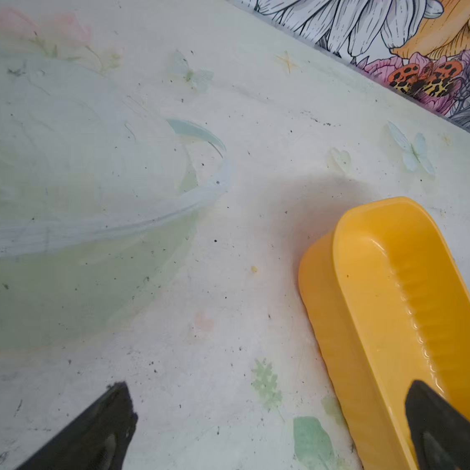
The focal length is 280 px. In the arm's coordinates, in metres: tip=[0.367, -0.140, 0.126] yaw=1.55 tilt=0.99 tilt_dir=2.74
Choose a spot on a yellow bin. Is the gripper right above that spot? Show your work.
Yellow bin: pixel (392, 312)
Where the gripper would land: (183, 390)
Gap right in the image ≈ 0.226 m
Gap up in the image ≈ 0.066 m
Image right, in the arm's axes = (cos(yaw), sin(yaw)) = (cos(1.55), sin(1.55)) = (0.021, 1.000)
Image up, in the arm's axes = (-sin(yaw), cos(yaw)) = (-1.000, 0.021)
Move = gap right × image right + gap up × image up = 0.226 × (0.021, 1.000) + 0.066 × (-1.000, 0.021) = (-0.061, 0.227) m
Target = tip + move = (0.367, -0.140) + (-0.061, 0.227) = (0.306, 0.087) m
Distance to move = √((-0.061)² + 0.227²) = 0.235 m
Lined up (within 0.02 m)? 0.235 ≥ 0.02, so no
